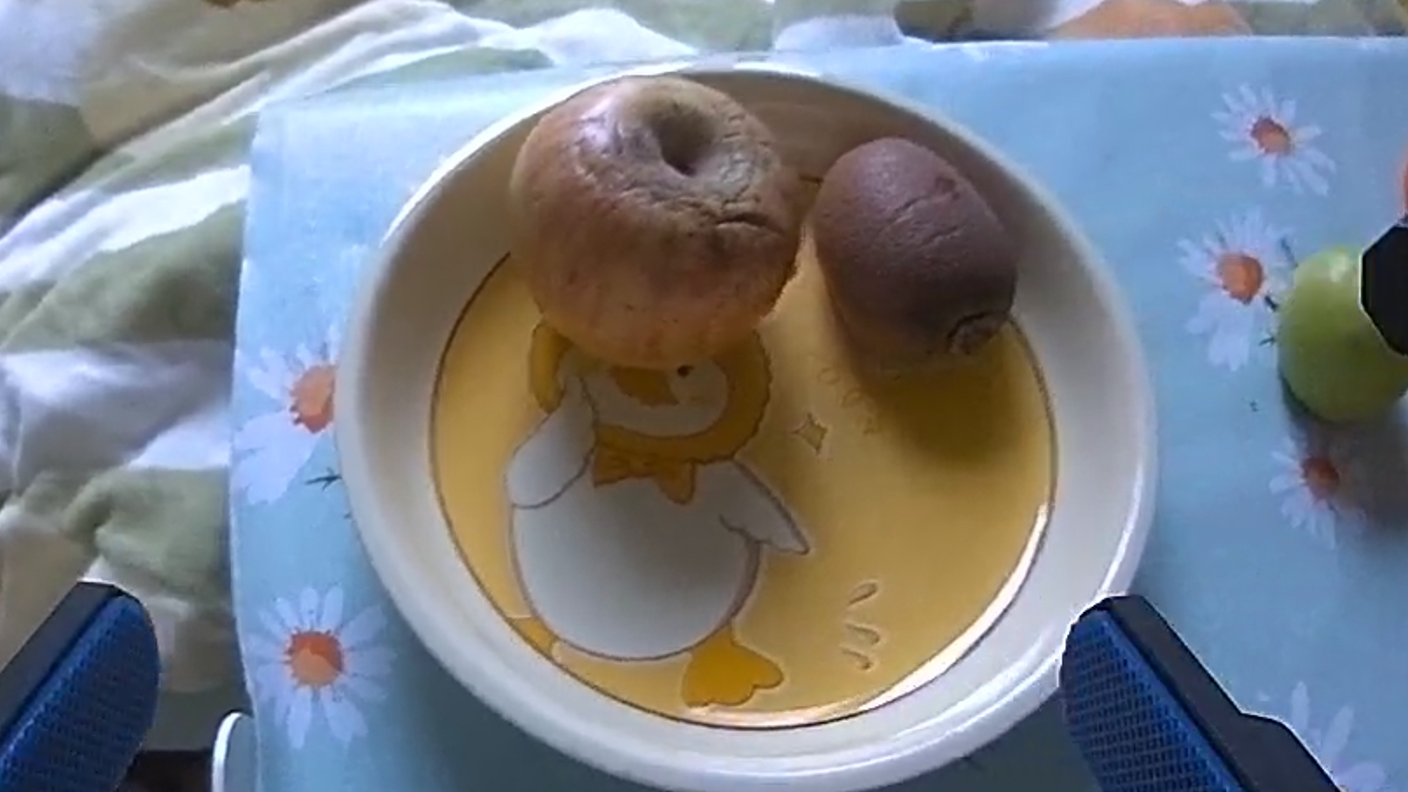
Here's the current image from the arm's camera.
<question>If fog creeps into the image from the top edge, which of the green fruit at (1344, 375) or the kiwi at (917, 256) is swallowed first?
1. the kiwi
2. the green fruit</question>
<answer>1</answer>
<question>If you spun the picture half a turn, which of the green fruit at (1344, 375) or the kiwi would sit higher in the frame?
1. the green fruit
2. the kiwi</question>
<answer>1</answer>
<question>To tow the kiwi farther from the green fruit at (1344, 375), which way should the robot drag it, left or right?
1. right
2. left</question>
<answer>2</answer>
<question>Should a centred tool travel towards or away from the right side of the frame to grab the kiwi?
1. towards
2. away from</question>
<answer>1</answer>
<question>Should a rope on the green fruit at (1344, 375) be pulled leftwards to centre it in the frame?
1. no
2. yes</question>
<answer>2</answer>
